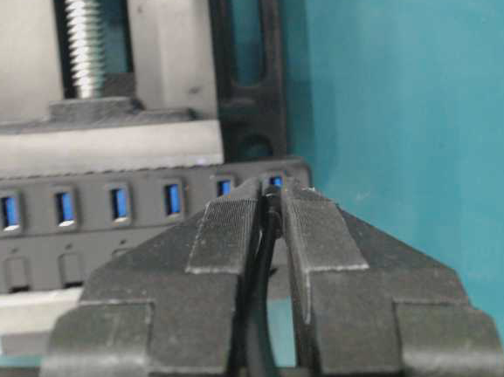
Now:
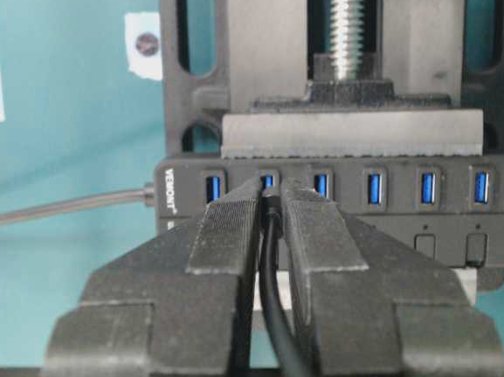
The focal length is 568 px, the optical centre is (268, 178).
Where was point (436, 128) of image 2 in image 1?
[174, 140]
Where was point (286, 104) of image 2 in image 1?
[25, 125]
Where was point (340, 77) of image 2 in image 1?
[84, 96]
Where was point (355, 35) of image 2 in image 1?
[95, 54]
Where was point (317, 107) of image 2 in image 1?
[56, 127]
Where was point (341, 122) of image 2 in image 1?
[79, 140]
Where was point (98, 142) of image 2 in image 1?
out of view
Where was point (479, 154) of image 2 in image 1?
[220, 163]
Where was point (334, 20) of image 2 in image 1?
[72, 41]
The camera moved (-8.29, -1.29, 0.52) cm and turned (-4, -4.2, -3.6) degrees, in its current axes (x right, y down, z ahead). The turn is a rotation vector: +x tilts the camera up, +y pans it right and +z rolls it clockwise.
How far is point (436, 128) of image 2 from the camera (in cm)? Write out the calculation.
Same point in image 1: (174, 140)
Lens distortion: small
Without the rotation = (174, 140) rotated by (4, 4.2, 3.6) degrees = (220, 96)
Parallax in x = 220 - 436 = -216 px
Pixels from centre = 220 - 268 = -48 px
Depth = (focal length * move right - pixels from centre * move ahead) / parallax = (568 * (-8.29) - (-48) * 0.52) / (-216) = (-4708.72 - (-24.96)) / (-216) = -4683.76 / (-216) = 21.7 cm
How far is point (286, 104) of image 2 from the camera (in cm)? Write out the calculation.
Same point in image 1: (25, 125)
Lens distortion: small
Without the rotation = (25, 125) rotated by (4, 4.2, 3.6) degrees = (76, 73)
Parallax in x = 76 - 286 = -210 px
Pixels from centre = 76 - 268 = -192 px
Depth = (focal length * move right - pixels from centre * move ahead) / parallax = (568 * (-8.29) - (-192) * 0.52) / (-210) = (-4708.72 - (-99.84)) / (-210) = -4608.88 / (-210) = 21.9 cm
